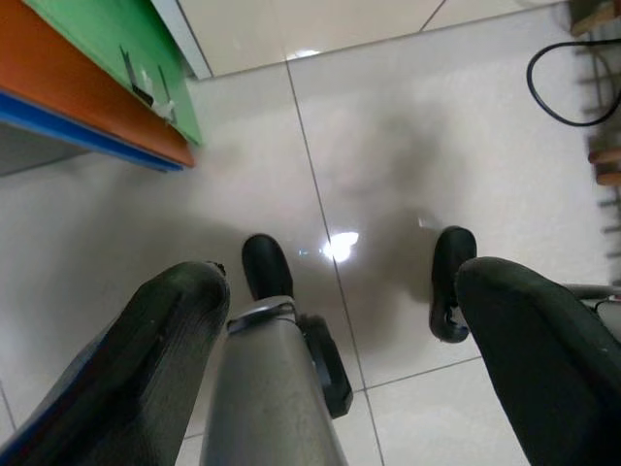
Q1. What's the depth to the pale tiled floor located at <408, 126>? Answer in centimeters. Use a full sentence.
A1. The camera is separated from the pale tiled floor located at <408, 126> by 65 cm.

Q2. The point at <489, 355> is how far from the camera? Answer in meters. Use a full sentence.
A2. The point at <489, 355> appears at a camera distance of 0.09 m.

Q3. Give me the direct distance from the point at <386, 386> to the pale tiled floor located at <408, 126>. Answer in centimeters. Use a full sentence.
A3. As the crow flies, the point at <386, 386> to the pale tiled floor located at <408, 126> is 45 cm.

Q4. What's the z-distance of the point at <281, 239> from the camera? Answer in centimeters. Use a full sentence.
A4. The point at <281, 239> sits 65 cm from the camera.

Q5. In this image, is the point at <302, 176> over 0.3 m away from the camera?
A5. Yes

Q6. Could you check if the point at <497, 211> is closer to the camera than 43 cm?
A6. No

